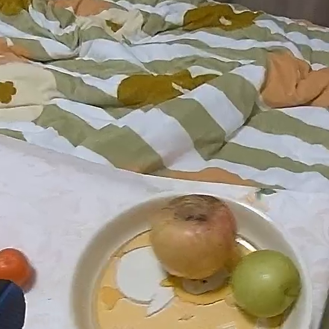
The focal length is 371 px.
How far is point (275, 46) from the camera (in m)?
0.934
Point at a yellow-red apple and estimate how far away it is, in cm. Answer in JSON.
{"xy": [194, 241], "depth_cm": 27.8}
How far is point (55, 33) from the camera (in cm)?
100.9
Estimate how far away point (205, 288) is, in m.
0.313
